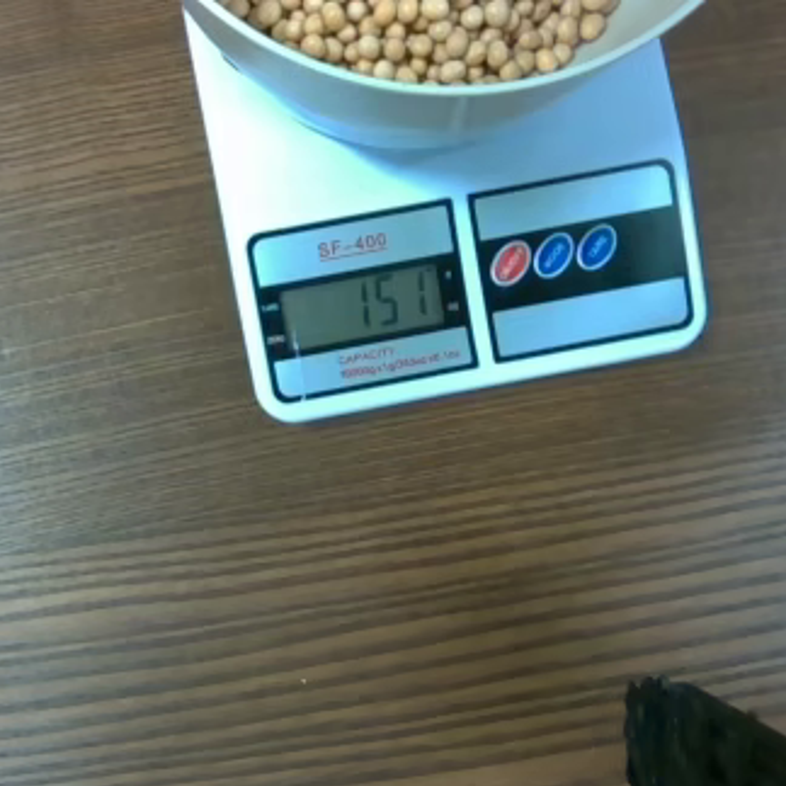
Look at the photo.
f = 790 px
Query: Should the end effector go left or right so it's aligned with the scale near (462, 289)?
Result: Right, I think.
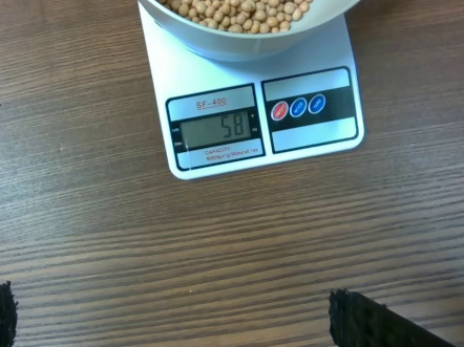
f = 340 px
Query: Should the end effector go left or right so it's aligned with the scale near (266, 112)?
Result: Right, I think.
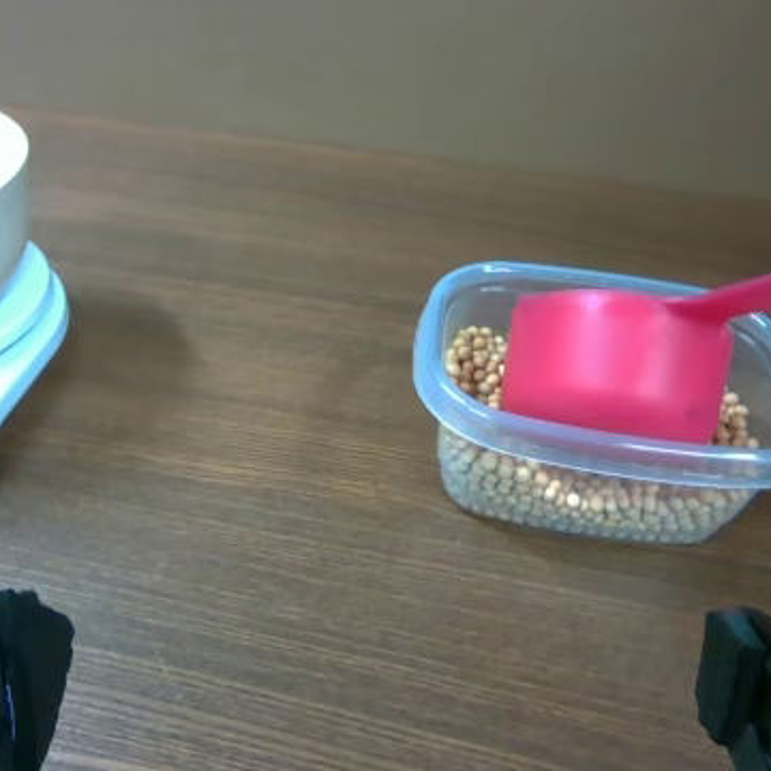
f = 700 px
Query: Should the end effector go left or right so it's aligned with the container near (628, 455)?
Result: Right, I think.
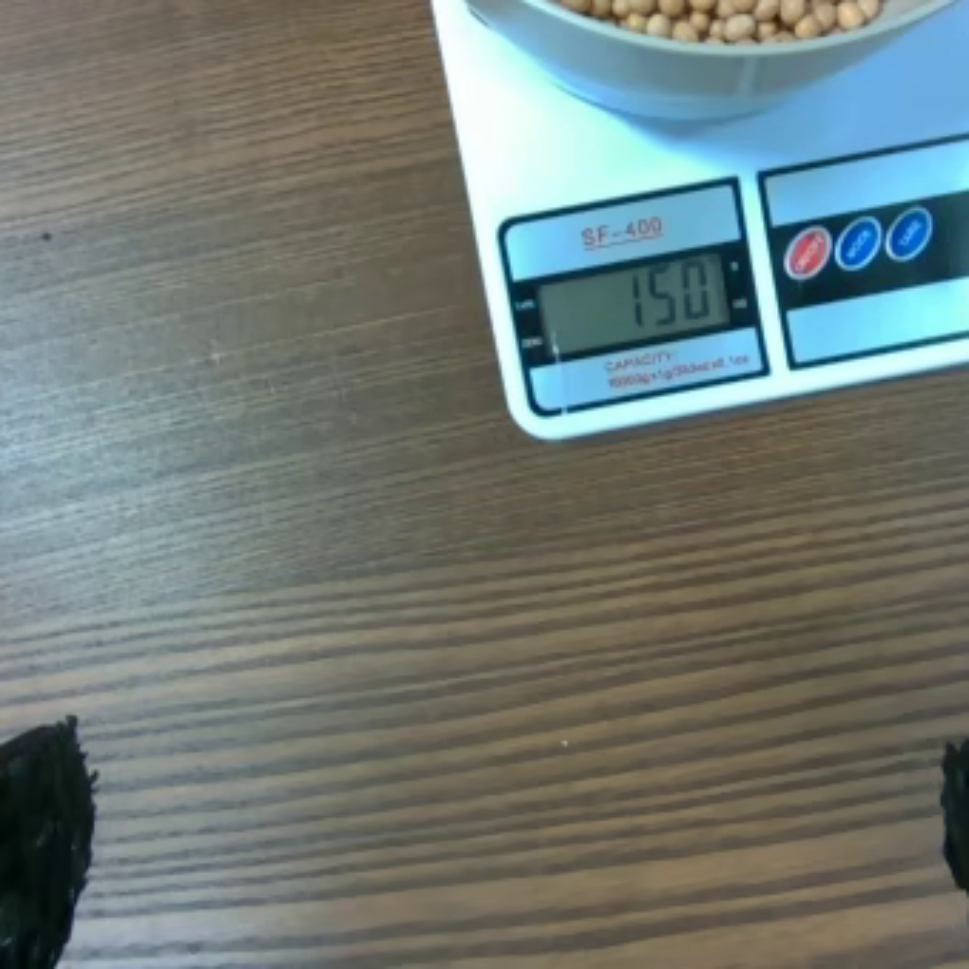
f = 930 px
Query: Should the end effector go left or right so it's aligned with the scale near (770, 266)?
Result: Right, I think.
